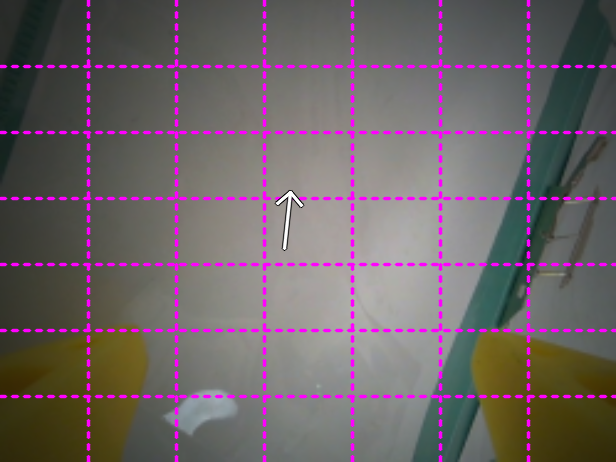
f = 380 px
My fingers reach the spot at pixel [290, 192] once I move 1 cm left, 2 cm up and 5 cm forward.
